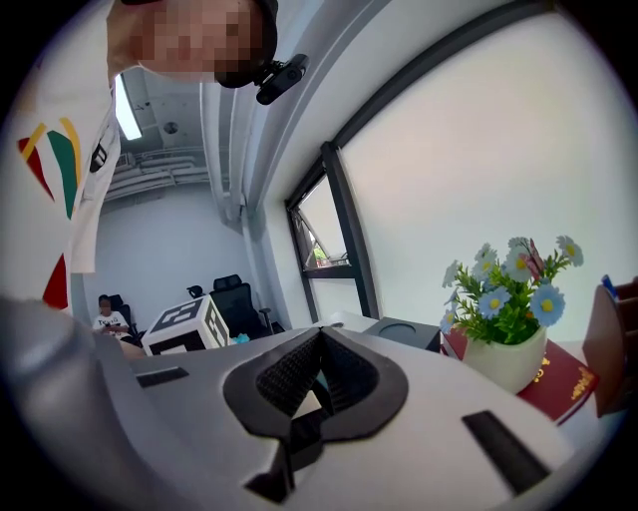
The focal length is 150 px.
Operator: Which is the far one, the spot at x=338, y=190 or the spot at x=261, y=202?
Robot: the spot at x=261, y=202
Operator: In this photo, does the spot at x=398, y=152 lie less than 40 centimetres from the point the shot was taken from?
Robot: no
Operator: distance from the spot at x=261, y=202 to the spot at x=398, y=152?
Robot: 151 centimetres
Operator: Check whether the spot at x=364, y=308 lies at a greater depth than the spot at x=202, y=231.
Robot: no
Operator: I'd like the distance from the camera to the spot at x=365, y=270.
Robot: 86 centimetres
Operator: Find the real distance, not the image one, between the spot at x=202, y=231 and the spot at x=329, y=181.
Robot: 224 centimetres
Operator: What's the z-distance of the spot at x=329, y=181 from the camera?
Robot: 94 centimetres
